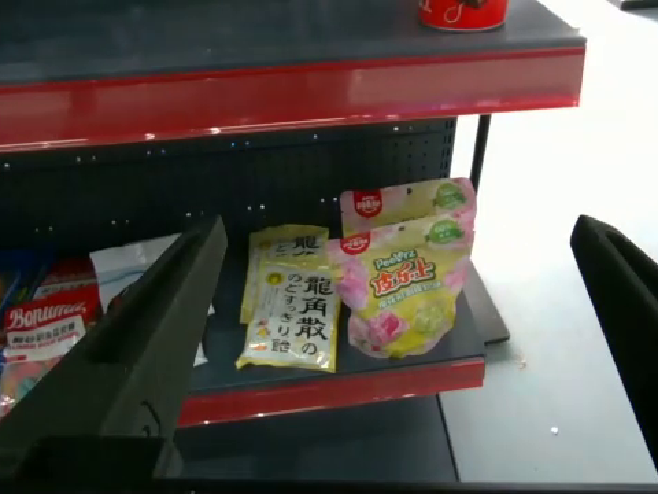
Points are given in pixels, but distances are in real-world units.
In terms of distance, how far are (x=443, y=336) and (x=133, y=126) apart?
0.484m

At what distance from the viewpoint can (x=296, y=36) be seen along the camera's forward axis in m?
0.323

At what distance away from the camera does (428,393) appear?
0.620 m

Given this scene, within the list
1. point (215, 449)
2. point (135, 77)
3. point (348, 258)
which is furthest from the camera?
point (215, 449)

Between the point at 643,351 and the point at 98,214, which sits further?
the point at 98,214

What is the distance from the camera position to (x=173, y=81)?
0.293 meters

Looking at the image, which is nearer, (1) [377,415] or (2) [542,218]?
(1) [377,415]

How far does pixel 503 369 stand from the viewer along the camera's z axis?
112.4 centimetres

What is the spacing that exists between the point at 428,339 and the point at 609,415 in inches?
28.55

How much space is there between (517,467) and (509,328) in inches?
14.31

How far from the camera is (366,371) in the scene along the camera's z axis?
602mm

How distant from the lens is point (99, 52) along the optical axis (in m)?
0.323

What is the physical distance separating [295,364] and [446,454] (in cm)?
51.8

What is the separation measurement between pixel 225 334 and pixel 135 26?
16.40 inches

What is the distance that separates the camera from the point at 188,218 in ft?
2.545

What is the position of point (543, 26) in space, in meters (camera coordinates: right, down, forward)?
(0.153, -0.157, 0.312)

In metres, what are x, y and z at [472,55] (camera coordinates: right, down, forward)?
(0.096, -0.128, 0.296)

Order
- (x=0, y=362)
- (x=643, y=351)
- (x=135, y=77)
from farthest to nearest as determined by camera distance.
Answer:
1. (x=0, y=362)
2. (x=135, y=77)
3. (x=643, y=351)

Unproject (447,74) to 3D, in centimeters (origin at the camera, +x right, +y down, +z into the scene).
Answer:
(8.0, -11.6, 29.9)

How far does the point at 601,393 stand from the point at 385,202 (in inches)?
34.81

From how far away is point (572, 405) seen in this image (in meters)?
1.048

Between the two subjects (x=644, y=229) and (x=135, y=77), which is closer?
(x=135, y=77)

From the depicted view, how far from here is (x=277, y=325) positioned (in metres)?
0.633
